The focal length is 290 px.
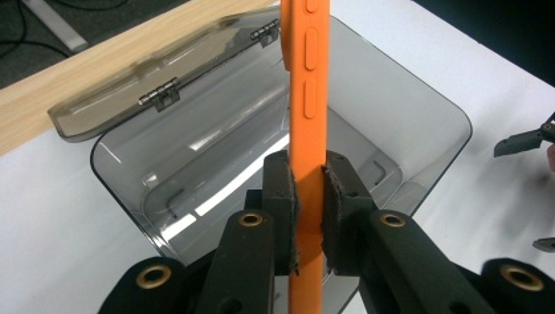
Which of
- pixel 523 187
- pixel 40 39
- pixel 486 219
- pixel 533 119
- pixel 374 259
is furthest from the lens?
pixel 40 39

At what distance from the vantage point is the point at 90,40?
48.23 inches

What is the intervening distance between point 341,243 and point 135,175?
23.9 cm

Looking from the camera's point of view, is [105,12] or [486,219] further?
[105,12]

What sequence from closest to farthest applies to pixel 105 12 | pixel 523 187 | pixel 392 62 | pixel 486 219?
pixel 392 62, pixel 486 219, pixel 523 187, pixel 105 12

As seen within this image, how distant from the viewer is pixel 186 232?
24.8 centimetres

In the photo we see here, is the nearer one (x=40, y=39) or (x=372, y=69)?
(x=372, y=69)

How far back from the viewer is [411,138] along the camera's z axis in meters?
0.282

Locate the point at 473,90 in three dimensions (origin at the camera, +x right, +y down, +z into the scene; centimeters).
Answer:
(26.3, -8.9, 38.2)

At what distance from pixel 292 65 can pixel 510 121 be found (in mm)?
403

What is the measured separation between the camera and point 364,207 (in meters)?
0.077

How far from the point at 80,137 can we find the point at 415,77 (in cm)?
25.3

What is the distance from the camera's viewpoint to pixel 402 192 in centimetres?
28.8

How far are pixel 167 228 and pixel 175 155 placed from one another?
7.1 centimetres

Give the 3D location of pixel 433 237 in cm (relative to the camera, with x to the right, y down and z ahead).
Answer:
(15.3, 7.9, 27.9)

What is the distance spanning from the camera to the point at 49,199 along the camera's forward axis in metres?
0.246

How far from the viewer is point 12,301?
0.211 metres

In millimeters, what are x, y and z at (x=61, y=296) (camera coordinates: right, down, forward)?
(-164, 106, 216)

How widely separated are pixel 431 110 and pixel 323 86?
0.193m

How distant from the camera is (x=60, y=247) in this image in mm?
230

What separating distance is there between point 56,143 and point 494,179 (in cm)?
46.1

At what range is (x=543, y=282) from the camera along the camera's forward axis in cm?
5.5

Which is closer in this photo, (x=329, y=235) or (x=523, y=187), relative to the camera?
(x=329, y=235)
